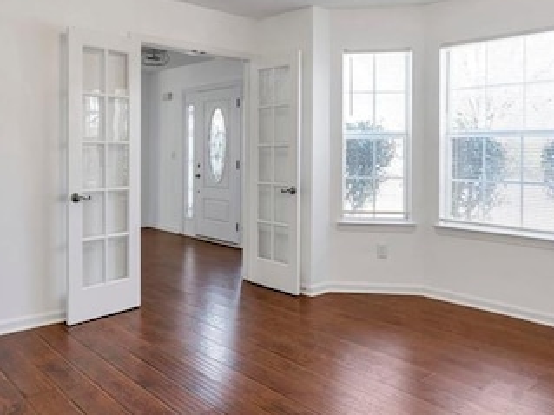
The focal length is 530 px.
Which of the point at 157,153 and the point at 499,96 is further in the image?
the point at 157,153

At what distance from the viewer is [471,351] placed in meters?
3.59

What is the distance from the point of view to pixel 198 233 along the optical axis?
764cm

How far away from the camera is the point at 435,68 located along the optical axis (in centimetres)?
458

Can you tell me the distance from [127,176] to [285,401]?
2134 mm

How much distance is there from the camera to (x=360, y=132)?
15.9 ft

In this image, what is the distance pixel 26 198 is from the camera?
3545 millimetres

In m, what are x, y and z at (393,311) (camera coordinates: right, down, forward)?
(0.90, 0.80, 4.37)

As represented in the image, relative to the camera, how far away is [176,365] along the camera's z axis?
3.17 m

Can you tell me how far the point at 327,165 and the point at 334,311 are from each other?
4.25ft

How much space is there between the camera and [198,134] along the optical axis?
761 cm

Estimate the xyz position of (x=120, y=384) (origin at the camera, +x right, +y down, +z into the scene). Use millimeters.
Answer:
(-850, 941, 2893)

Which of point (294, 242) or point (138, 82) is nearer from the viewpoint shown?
point (138, 82)

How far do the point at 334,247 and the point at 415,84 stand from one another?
1632mm

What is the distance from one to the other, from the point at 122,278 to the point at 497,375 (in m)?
2.62

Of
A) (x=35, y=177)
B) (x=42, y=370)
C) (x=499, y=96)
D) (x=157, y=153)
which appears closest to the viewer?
(x=42, y=370)

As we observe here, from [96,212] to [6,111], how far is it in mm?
985

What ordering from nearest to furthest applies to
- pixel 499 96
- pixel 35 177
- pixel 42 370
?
pixel 42 370 → pixel 35 177 → pixel 499 96

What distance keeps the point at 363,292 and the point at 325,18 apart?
2.48 metres

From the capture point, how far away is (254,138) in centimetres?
503

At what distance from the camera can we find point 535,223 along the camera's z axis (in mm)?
4220

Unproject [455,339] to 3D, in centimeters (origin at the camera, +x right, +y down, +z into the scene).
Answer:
(119, 87, 380)
